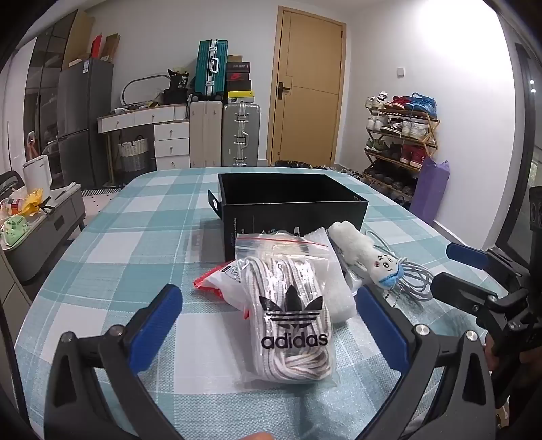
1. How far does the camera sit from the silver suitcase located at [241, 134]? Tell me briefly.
Approximately 1.76 m.
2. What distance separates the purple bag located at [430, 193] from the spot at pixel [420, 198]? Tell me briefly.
Approximately 0.09 m.
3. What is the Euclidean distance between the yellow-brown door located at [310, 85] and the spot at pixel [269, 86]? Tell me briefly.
approx 0.51 m
